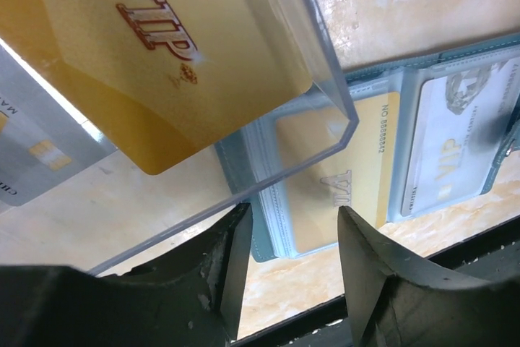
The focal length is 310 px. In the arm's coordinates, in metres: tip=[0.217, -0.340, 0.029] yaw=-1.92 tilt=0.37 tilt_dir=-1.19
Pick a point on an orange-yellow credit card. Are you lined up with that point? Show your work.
Orange-yellow credit card: at (171, 69)
Going straight down, the gripper lands at: (289, 207)
Error right in the picture ≈ -0.038 m
Error up in the picture ≈ 0.080 m
Picture right, in the arm's axes = (cos(yaw), sin(yaw)) = (cos(-1.92), sin(-1.92)) = (-0.342, -0.940)
Picture up, in the arm's axes = (-sin(yaw), cos(yaw)) = (0.940, -0.342)
Move = error right × picture right + error up × picture up = -0.038 × (-0.342, -0.940) + 0.080 × (0.940, -0.342) = (0.088, 0.008) m
Target = tip + move = (0.217, -0.340) + (0.088, 0.008) = (0.305, -0.332) m
Length of the move = √(0.088² + 0.008²) = 0.088 m
Lined up (within 0.02 m)? 0.088 ≥ 0.02, so no
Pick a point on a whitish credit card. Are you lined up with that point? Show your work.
Whitish credit card: at (469, 99)
Going straight down, the gripper lands at: (289, 207)
Error right in the picture ≈ 0.086 m
Error up in the picture ≈ 0.047 m
Picture right, in the arm's axes = (cos(yaw), sin(yaw)) = (cos(-1.92), sin(-1.92)) = (-0.342, -0.940)
Picture up, in the arm's axes = (-sin(yaw), cos(yaw)) = (0.940, -0.342)
Move = error right × picture right + error up × picture up = 0.086 × (-0.342, -0.940) + 0.047 × (0.940, -0.342) = (0.015, -0.097) m
Target = tip + move = (0.217, -0.340) + (0.015, -0.097) = (0.232, -0.437) m
Length of the move = √(0.015² + (-0.097)²) = 0.098 m
Lined up (within 0.02 m)? 0.098 ≥ 0.02, so no
